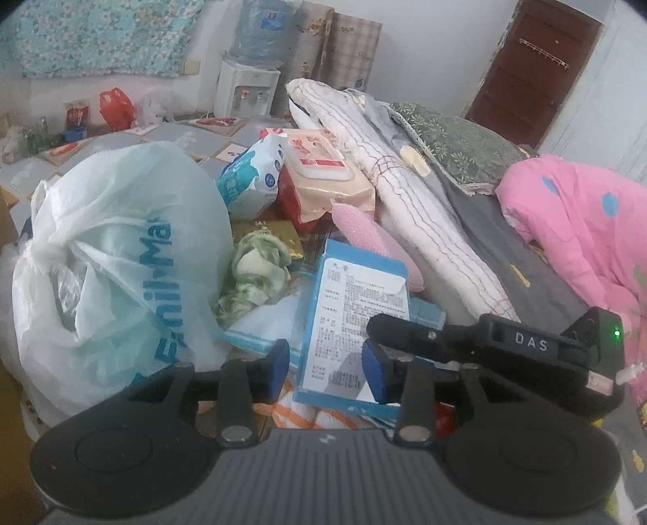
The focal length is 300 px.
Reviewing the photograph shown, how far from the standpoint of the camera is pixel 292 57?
127.6cm

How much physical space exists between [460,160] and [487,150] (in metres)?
0.159

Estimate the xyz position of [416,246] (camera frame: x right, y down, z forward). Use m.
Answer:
(0.097, -0.030, 0.316)

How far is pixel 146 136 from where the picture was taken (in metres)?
0.380

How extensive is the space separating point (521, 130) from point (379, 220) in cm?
249.3

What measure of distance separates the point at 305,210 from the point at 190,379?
0.257m

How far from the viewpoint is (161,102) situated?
125.0 cm

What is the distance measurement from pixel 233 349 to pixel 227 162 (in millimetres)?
296

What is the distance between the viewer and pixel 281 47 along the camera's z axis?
1.182 meters

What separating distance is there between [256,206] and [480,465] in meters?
0.274

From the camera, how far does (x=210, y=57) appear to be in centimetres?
119.7

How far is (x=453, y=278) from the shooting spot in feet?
0.943

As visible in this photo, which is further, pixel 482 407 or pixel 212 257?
pixel 212 257

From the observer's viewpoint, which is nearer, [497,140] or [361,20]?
[497,140]

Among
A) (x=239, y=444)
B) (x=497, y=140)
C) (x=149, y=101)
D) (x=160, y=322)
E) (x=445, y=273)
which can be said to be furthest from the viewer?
(x=149, y=101)

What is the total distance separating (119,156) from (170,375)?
0.175m

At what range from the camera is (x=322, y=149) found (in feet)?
1.216

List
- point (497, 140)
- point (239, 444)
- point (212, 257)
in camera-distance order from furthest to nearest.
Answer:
point (497, 140)
point (212, 257)
point (239, 444)

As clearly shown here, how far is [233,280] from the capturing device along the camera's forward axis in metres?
0.196

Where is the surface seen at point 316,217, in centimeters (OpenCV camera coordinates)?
(-1.1, -6.1, 31.9)

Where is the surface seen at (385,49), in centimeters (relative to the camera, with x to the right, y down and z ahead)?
(36.0, -138.8, 146.0)

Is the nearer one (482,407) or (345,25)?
(482,407)

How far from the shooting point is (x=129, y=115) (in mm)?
1095
